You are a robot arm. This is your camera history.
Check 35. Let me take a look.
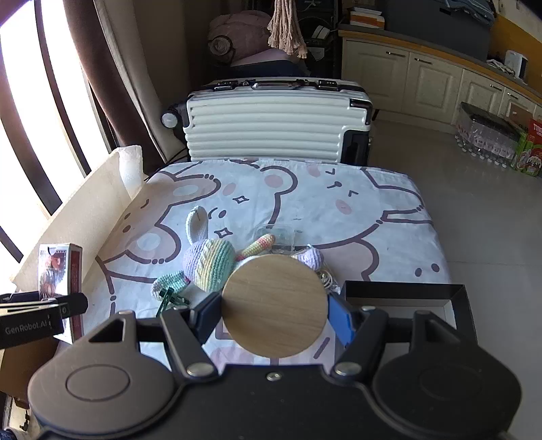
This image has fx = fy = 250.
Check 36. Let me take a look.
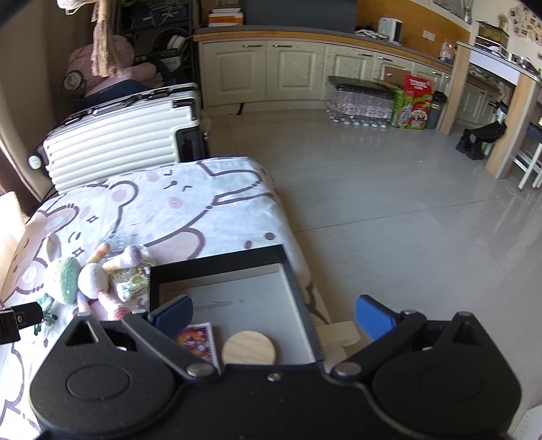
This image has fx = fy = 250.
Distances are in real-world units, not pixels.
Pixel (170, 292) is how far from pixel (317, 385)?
Around 37.5 cm

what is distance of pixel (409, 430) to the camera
Around 3.3 cm

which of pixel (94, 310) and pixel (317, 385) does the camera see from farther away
Pixel (94, 310)

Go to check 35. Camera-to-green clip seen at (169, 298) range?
Around 32.1 cm

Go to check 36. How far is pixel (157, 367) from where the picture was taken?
Around 5.3 cm

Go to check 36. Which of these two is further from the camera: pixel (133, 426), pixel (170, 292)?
Pixel (170, 292)

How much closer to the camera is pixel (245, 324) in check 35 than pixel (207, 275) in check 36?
28.2 cm

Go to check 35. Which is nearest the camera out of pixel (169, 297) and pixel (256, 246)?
Pixel (169, 297)

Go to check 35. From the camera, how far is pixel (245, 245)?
Around 37.1 cm

